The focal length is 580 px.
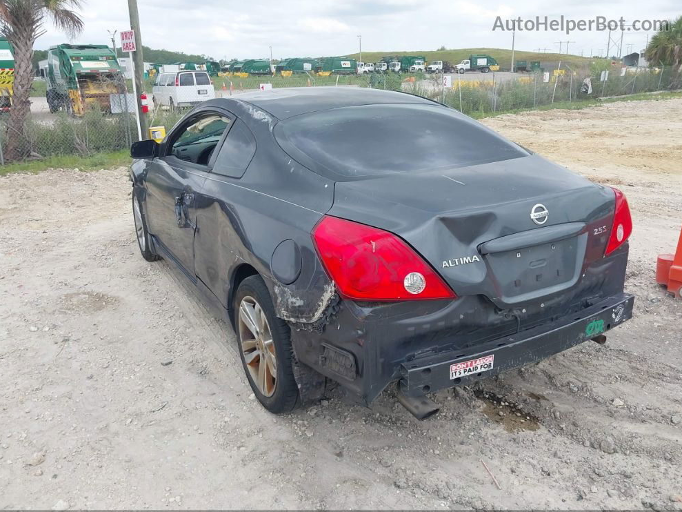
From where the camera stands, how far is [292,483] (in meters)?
2.80

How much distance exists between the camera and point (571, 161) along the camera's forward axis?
39.5 feet

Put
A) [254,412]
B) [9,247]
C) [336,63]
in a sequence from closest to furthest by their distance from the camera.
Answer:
[254,412]
[9,247]
[336,63]

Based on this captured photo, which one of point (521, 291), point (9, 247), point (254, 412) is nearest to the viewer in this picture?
point (521, 291)

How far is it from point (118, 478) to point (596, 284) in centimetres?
261

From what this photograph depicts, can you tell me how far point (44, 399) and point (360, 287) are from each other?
2.38 m

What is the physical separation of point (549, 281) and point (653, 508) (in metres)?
1.06

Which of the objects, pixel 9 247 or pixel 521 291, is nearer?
pixel 521 291

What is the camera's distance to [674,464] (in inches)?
110

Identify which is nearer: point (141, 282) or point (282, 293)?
point (282, 293)

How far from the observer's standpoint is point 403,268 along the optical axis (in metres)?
2.44

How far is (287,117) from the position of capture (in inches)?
138

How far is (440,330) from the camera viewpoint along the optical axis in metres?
2.57

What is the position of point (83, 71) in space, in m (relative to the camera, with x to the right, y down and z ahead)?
(-10.81, -7.75, 24.38)

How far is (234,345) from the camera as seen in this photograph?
424cm

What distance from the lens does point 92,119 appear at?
44.0 feet

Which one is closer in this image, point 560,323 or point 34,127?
point 560,323

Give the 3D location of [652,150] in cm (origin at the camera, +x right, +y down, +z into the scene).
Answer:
(704, -238, 1311)

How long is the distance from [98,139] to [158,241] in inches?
371

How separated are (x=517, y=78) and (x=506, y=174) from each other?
25086mm

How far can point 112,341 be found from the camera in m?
4.40

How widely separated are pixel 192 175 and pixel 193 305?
1.36m

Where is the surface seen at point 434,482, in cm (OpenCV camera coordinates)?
(44, 107, 276)
